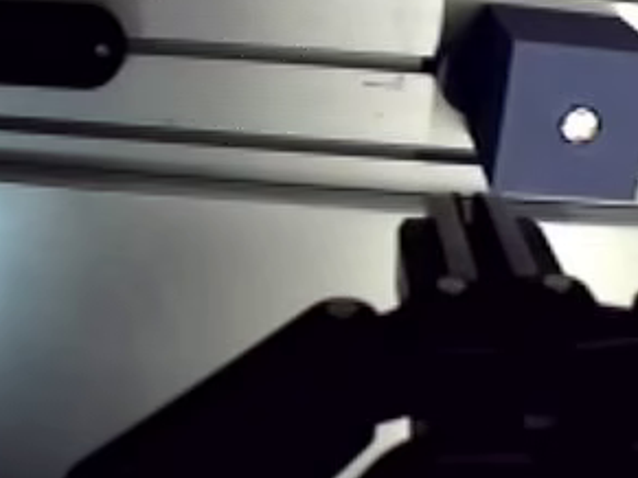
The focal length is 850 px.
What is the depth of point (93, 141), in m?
0.462
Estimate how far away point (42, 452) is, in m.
0.541
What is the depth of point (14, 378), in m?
0.517
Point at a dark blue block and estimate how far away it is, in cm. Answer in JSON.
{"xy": [544, 66], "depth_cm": 36.3}
